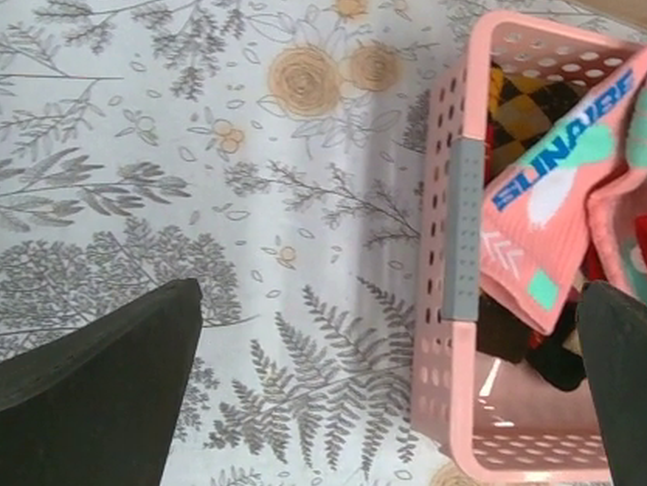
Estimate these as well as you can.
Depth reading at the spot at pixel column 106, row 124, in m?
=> 0.331 m
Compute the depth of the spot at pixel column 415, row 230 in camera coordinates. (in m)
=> 0.365 m
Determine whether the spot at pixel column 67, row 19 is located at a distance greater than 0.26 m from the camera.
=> Yes
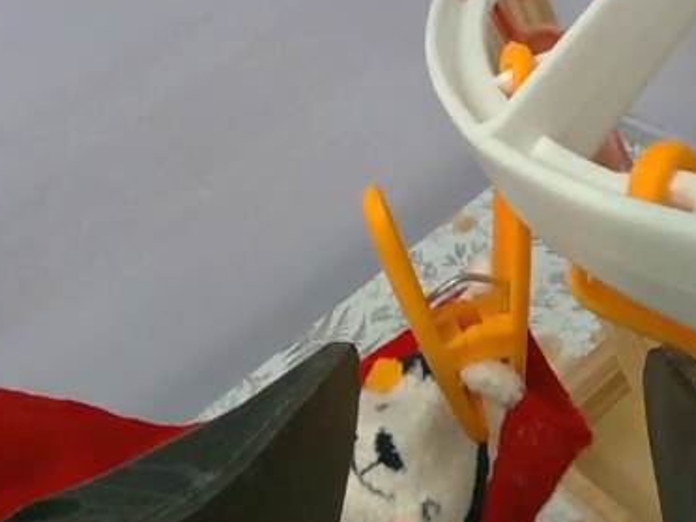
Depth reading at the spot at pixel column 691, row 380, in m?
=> 0.111 m
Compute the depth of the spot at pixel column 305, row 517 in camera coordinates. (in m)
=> 0.113 m
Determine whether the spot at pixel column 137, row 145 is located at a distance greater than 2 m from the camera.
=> No
